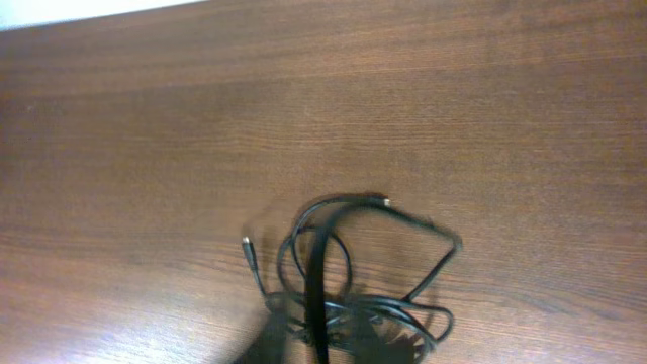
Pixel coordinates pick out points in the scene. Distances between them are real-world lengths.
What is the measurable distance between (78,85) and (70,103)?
0.04 metres

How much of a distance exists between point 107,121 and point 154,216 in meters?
0.19

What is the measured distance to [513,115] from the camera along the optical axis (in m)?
0.38

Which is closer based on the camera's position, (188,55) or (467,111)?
(467,111)

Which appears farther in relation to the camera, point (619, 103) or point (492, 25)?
point (492, 25)

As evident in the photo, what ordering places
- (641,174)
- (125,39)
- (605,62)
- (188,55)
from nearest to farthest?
1. (641,174)
2. (605,62)
3. (188,55)
4. (125,39)

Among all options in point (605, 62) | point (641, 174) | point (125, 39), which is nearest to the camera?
point (641, 174)

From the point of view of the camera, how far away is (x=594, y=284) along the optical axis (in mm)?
324

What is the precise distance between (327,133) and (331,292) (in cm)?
19.9

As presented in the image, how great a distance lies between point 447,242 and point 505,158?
4.55 inches

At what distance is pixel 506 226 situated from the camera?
35.4cm

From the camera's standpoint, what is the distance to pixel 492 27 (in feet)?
1.31

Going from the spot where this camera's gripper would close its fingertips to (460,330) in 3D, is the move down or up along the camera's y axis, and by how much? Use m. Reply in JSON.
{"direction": "down", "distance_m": 0.124}

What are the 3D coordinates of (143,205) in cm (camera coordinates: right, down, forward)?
(-26.5, 3.7, 48.7)

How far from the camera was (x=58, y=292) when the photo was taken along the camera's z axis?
499mm

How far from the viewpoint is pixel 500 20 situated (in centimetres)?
39.8

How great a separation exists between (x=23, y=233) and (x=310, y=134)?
51.4 cm

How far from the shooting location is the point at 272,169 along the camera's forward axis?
442 millimetres

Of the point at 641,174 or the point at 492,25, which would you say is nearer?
the point at 641,174

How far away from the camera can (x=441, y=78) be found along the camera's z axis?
15.92 inches

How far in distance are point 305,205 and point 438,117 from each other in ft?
0.64

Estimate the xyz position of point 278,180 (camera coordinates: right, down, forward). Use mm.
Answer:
(-56, -1, 436)

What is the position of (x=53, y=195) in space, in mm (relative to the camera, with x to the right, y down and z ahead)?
(-445, 24, 540)

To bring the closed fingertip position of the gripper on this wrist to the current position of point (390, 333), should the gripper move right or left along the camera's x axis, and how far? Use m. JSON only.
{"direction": "right", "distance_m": 0.079}

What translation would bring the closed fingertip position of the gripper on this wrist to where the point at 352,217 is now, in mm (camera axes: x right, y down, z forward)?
(39, 10, 306)

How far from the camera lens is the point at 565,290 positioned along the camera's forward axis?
329 millimetres

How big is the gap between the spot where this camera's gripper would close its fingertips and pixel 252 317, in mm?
355
